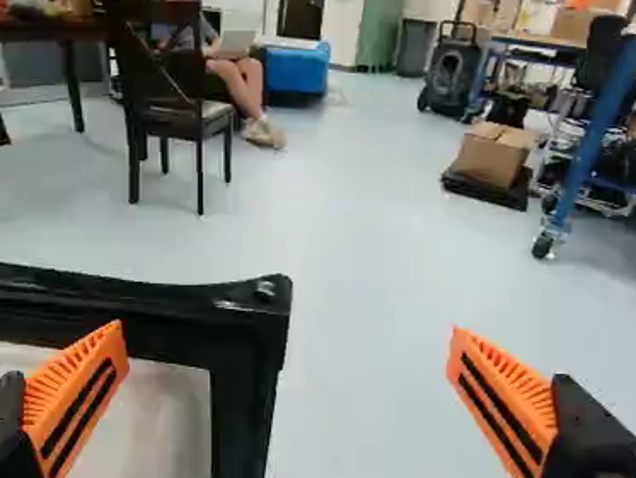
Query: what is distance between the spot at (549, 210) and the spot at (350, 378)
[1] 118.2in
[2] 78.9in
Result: 2
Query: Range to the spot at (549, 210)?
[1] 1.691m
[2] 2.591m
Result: 2
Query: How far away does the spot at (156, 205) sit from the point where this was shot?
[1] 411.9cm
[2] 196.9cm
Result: 2
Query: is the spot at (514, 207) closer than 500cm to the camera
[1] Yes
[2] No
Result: 1
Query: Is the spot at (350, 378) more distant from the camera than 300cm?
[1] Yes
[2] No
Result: 2
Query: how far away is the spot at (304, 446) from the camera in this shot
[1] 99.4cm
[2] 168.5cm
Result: 1
